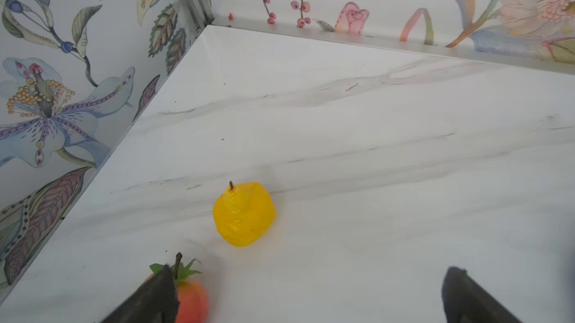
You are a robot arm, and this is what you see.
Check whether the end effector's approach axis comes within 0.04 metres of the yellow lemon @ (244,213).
no
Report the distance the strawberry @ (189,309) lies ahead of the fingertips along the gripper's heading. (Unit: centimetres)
6.4 centimetres
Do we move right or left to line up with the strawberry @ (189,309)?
left
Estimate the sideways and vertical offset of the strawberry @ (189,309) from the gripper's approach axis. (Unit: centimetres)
left by 9.1 centimetres / down by 11.8 centimetres
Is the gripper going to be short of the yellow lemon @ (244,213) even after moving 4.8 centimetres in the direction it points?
yes
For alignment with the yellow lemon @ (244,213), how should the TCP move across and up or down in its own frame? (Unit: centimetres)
left by 5.7 centimetres / down by 7.9 centimetres
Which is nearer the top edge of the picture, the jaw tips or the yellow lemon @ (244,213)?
the yellow lemon @ (244,213)
